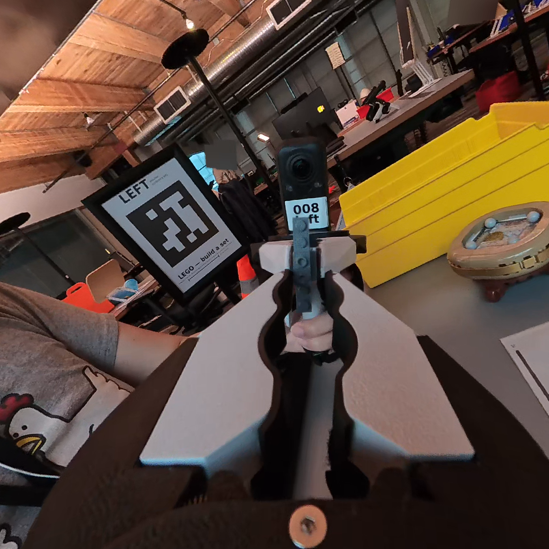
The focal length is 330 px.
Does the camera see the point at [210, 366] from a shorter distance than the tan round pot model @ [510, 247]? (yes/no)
Yes.
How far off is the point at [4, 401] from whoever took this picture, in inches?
13in.
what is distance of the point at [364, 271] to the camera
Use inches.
17in.
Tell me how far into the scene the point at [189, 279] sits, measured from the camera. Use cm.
87cm.
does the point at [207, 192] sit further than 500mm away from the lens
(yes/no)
Yes.
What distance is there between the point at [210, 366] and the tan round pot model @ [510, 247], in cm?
28cm.
